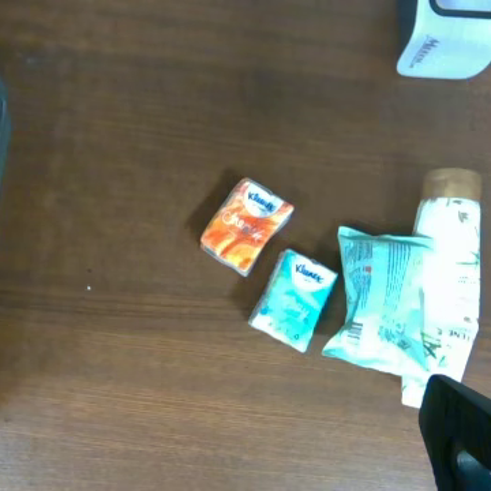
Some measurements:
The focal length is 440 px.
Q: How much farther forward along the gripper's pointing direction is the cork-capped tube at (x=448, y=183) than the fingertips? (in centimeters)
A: 30.4 centimeters forward.
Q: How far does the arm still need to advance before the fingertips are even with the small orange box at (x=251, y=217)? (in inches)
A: Looks like 11.7 inches.
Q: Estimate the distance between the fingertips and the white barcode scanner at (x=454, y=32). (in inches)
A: 17.6 inches away.
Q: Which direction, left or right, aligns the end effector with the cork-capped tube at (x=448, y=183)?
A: Right, that's it.
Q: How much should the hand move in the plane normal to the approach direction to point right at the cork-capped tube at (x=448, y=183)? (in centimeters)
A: The sideways and vertical offset from the gripper's axis to the cork-capped tube at (x=448, y=183) is 21.3 centimeters to the right and 4.9 centimeters down.
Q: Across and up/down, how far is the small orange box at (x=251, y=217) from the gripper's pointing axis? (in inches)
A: The gripper should go 1.6 inches to the right and 3.1 inches down.
